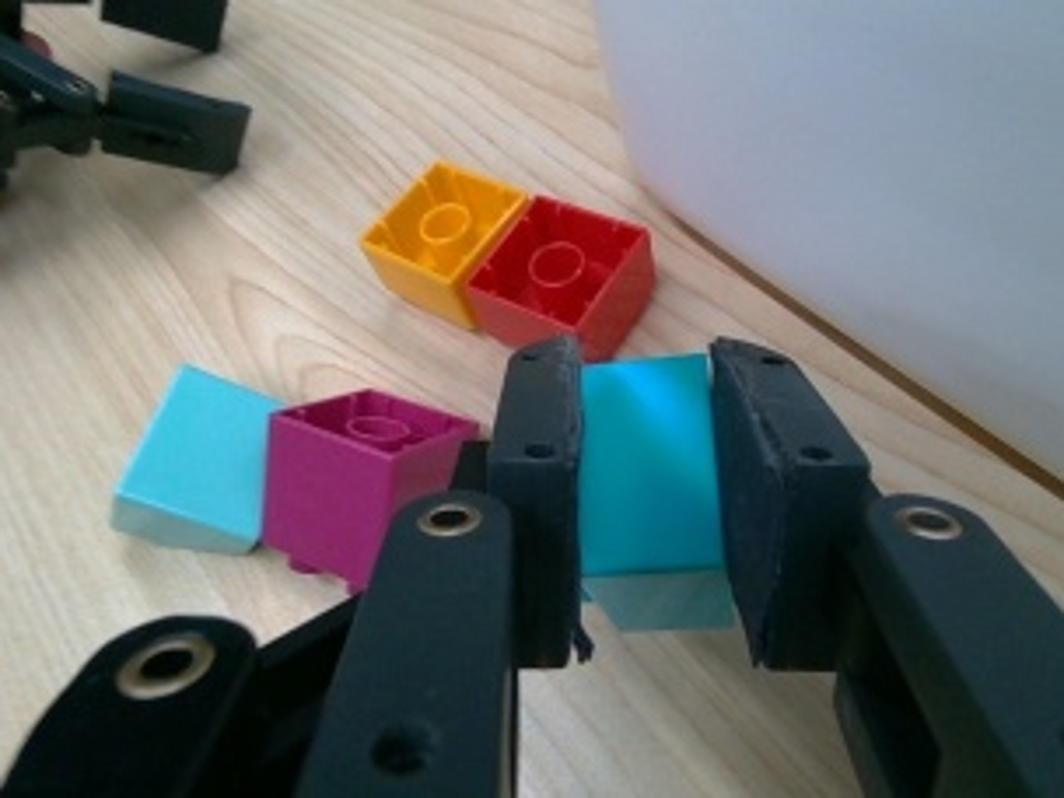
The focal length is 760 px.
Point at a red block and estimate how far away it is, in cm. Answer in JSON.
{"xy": [565, 274], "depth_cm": 17.8}
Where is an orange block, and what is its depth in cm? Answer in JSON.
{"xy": [442, 225], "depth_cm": 19.1}
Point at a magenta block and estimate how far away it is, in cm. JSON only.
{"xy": [365, 449], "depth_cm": 14.8}
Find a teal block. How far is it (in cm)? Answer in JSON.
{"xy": [190, 491], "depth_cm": 15.6}
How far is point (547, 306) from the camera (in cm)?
17.3
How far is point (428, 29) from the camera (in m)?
0.276
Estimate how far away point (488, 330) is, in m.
0.185
